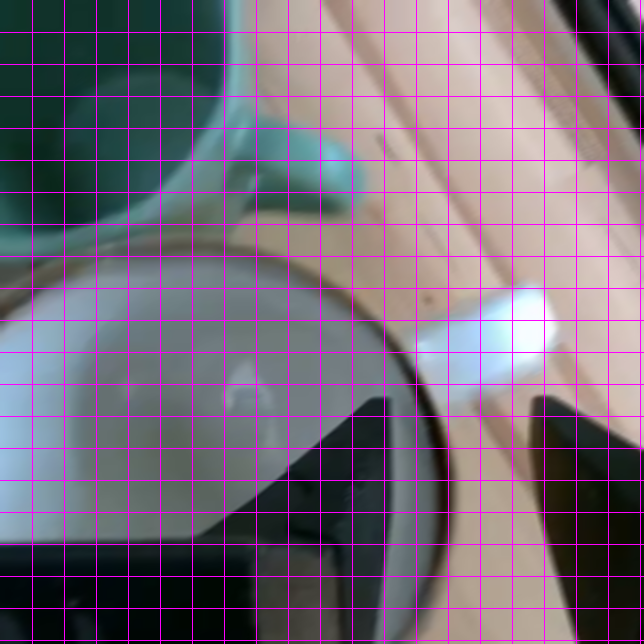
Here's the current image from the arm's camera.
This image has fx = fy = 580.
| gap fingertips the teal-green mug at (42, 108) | 16.1 cm |
